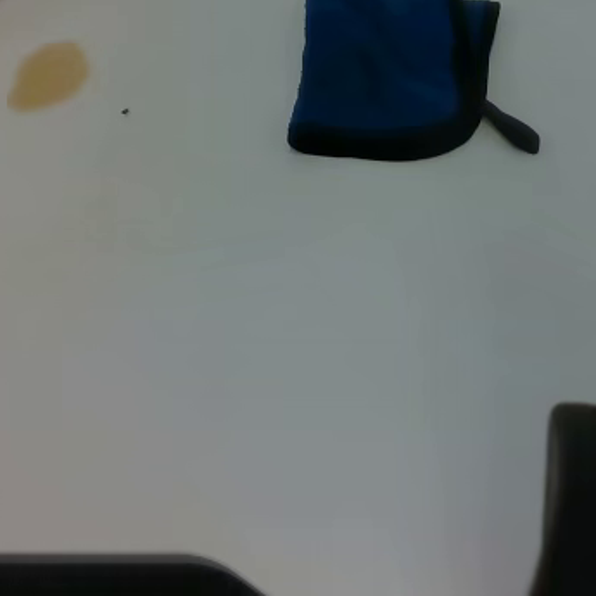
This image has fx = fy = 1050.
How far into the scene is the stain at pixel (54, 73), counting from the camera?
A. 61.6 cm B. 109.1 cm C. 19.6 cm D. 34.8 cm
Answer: A
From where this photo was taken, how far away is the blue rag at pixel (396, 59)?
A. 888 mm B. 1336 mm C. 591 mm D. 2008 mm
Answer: C
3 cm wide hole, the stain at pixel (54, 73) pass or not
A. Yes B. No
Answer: B
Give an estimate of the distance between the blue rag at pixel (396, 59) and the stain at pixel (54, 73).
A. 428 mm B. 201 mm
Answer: B
